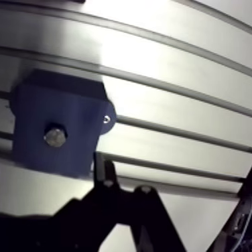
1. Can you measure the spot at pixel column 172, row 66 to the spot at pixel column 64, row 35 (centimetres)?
12.0
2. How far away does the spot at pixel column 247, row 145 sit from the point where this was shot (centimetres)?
33.4
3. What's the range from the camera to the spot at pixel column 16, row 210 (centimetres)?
31.0
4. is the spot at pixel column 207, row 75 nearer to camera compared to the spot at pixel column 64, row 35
no
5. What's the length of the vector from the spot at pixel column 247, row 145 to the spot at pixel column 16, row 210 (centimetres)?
33.1
